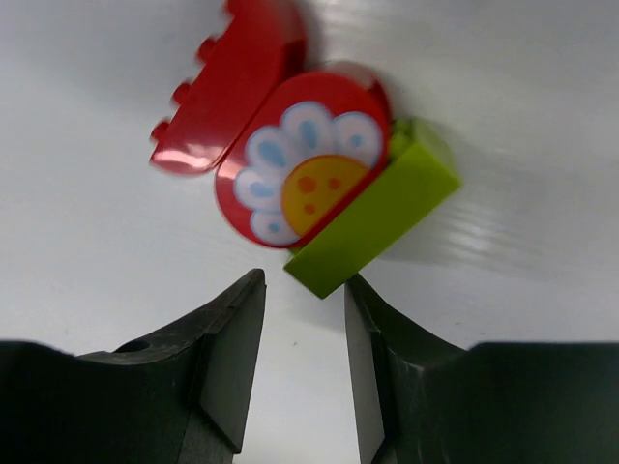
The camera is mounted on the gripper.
The distance from the camera to the spot at [313, 87] comes out to 11 cm.
The straight-line distance between the spot at [558, 170] and the spot at [281, 205] is 10 cm.
Comparing how far the spot at [450, 165] and the spot at [30, 234] are from the camera, the farther is the spot at [30, 234].
The depth at the spot at [221, 145] is 12 cm.
The spot at [410, 251] lies at a distance from the spot at [313, 87] of about 8 cm.
Of the spot at [410, 251] and the spot at [281, 205], the camera is closer to the spot at [281, 205].
The spot at [558, 170] is at a depth of 13 cm.
The actual distance between the spot at [30, 234] and the spot at [450, 165] is close to 21 cm.
